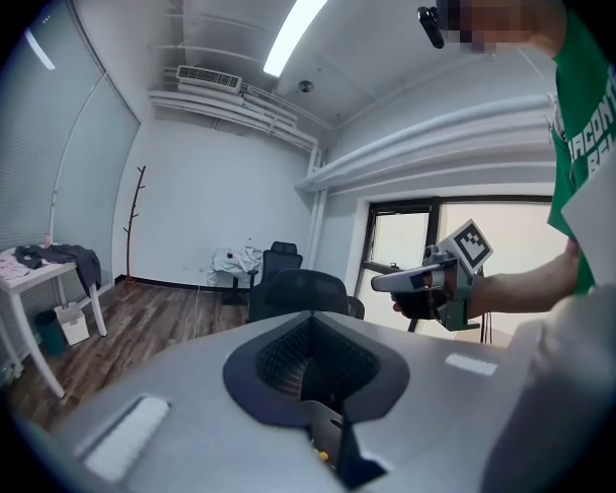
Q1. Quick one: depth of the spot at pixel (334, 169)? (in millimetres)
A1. 1680 mm.

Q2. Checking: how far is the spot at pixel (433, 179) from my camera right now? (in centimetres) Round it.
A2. 112 cm.

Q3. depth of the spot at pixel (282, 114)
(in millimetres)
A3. 1859 mm.

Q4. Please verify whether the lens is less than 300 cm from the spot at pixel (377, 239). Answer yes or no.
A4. Yes.

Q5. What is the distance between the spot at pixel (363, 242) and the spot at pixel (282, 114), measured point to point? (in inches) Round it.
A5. 91 in.

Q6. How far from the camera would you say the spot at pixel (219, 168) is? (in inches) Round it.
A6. 79 in.

